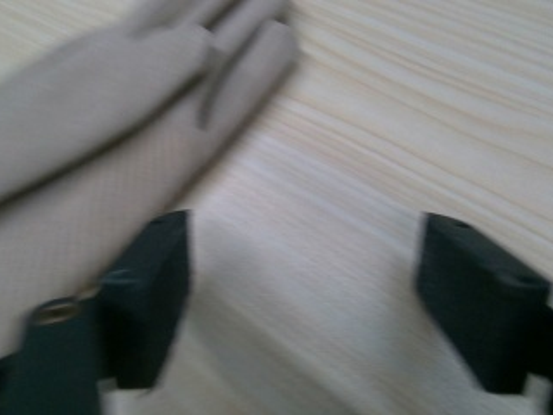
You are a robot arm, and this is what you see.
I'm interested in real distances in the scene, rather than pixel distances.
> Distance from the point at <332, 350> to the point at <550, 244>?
3.0 inches
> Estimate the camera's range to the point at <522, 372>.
2.6 inches
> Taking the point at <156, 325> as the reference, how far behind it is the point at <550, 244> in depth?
2.0 inches
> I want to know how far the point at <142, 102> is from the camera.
5.4 inches
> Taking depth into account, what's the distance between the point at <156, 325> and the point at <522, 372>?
2.6 inches
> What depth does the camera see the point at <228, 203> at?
4.9 inches
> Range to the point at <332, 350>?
4.1 inches
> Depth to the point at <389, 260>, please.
4.5 inches
